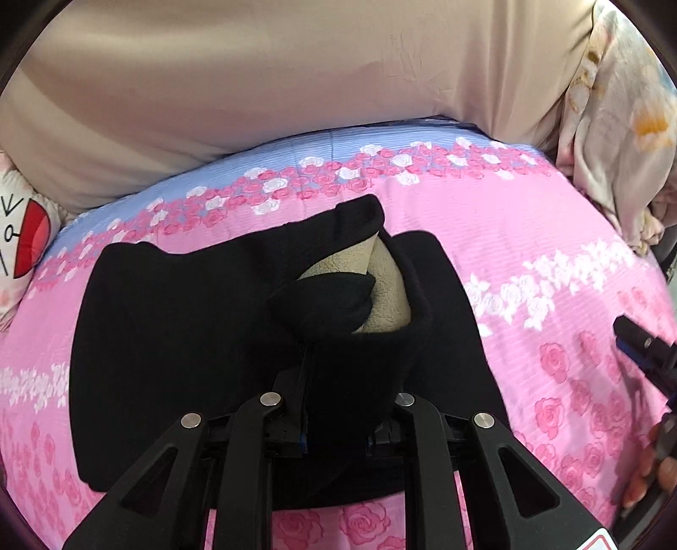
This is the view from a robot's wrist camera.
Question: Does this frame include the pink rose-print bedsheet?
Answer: yes

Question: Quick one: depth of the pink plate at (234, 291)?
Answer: The camera can't see the pink plate from here.

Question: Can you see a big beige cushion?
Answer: yes

